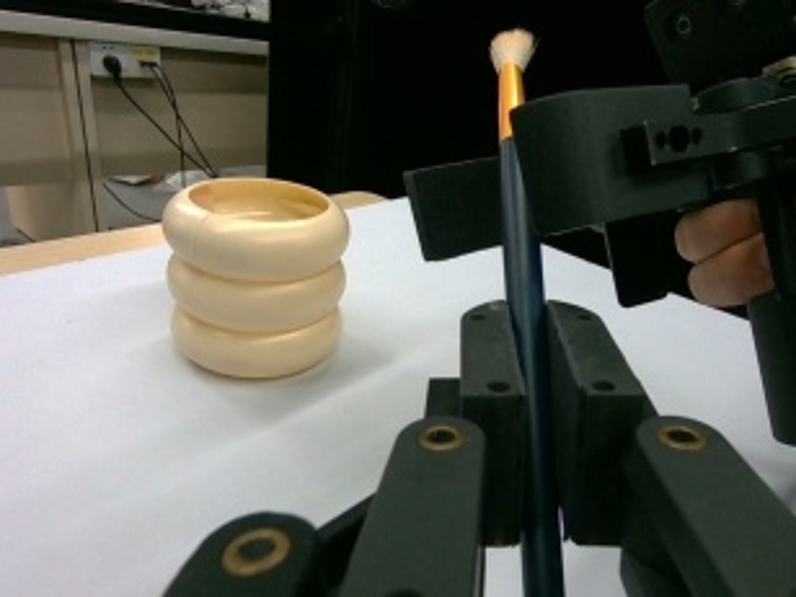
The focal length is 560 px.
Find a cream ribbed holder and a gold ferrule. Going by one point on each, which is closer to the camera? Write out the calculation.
Cream ribbed holder: at (257, 231), depth ~ 29.0 cm
Gold ferrule: at (510, 71), depth ~ 15.2 cm
Compare the depths: 15.2 < 29.0
Closer: gold ferrule
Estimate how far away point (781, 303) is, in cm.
19.8
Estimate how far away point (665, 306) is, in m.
0.545
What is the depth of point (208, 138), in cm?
163.3
